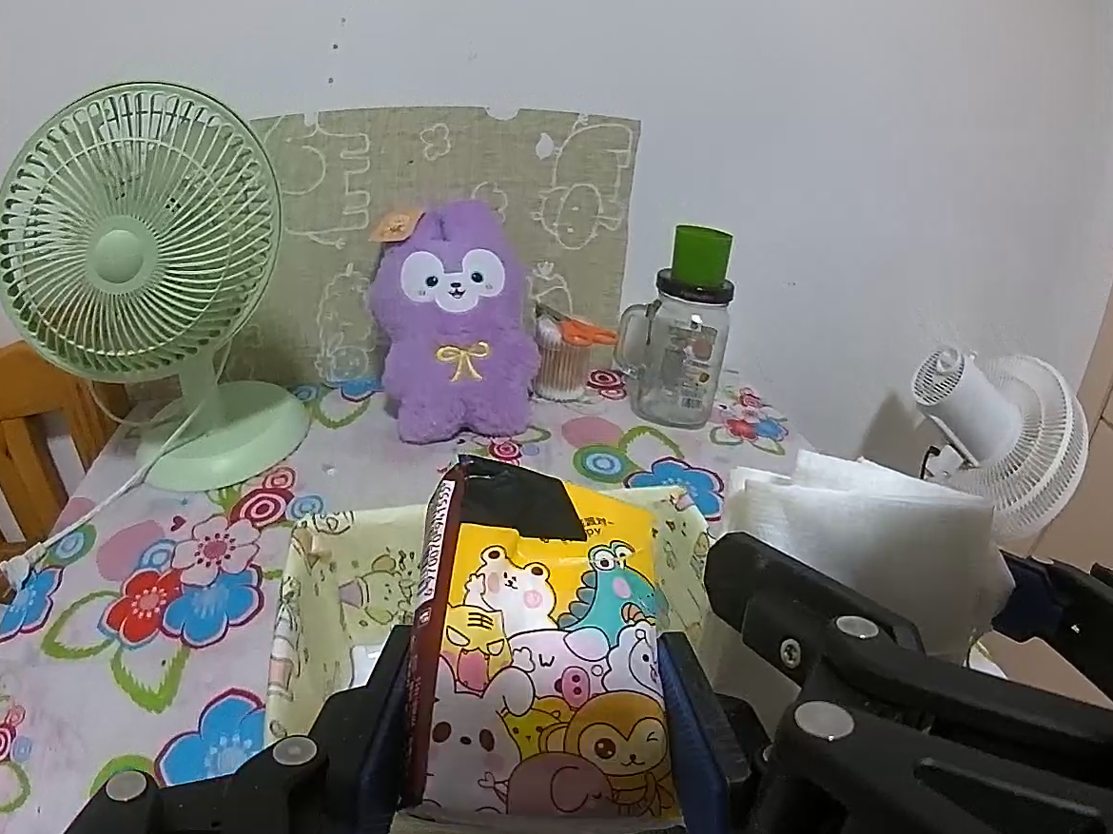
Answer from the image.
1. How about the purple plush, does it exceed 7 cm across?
Yes.
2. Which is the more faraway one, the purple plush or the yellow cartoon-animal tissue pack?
purple plush
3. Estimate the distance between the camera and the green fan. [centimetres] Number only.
27
